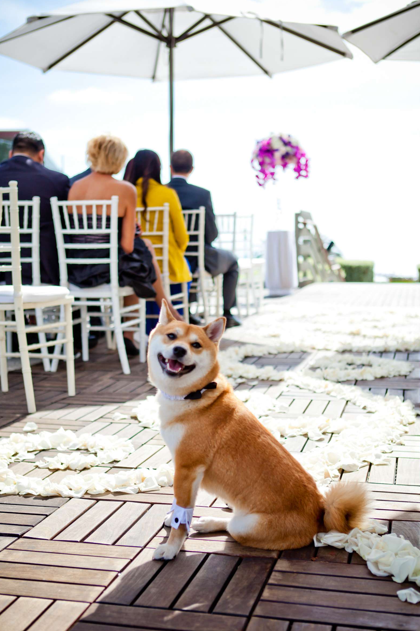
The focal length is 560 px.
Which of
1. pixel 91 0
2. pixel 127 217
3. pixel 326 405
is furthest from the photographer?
pixel 91 0

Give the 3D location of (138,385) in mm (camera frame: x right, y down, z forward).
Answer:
(-478, 467, 3721)

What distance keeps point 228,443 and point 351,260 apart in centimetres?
1369

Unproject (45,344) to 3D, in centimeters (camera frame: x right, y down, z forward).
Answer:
(-102, 18, 346)

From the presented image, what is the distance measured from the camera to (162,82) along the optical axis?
728 centimetres

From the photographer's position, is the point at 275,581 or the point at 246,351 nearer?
the point at 275,581

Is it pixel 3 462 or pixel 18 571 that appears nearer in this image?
pixel 18 571

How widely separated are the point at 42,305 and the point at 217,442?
196 centimetres

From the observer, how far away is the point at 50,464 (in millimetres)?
2373

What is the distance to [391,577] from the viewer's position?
1538mm

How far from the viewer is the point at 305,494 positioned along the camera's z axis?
1.67m

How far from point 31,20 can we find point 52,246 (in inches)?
100

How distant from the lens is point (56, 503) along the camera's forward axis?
205cm

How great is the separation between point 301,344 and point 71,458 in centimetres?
290

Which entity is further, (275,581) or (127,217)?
(127,217)

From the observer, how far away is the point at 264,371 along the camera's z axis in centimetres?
395

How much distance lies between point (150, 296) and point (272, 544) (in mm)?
2902

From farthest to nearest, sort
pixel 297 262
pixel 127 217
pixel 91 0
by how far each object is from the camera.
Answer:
pixel 297 262
pixel 91 0
pixel 127 217

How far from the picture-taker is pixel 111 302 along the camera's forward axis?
4185mm

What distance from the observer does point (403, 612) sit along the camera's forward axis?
137cm

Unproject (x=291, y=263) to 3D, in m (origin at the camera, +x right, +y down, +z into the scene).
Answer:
(1.33, -0.86, 9.17)

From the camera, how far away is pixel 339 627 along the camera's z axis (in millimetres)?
1320

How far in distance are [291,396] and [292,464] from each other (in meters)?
1.74
